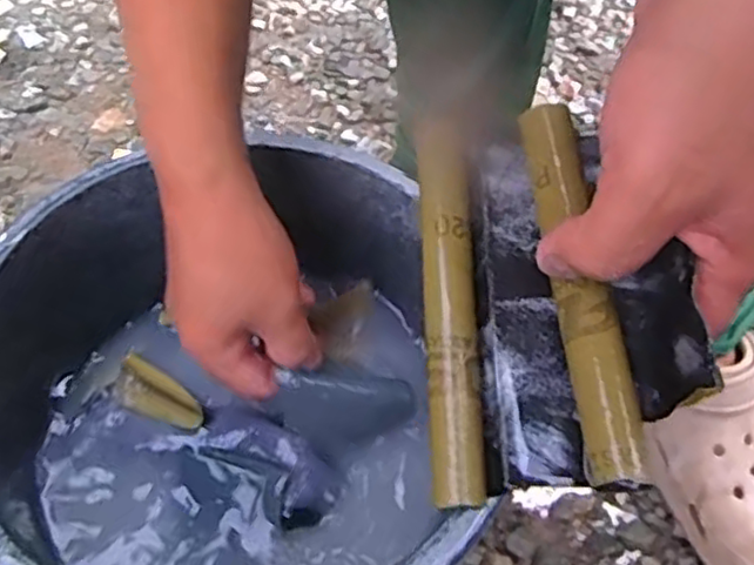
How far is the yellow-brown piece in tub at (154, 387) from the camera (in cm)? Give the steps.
Opposite edges: (120, 370), (202, 425)
True size ≈ 5.8 cm
Size in pixels = √((202 - 120)² + (425 - 370)²) = 99 px
Focal length ≈ 750 px
Distance from the camera = focal length × true size / size in pixels = 750 × 5.8 / 99 = 43.9 cm
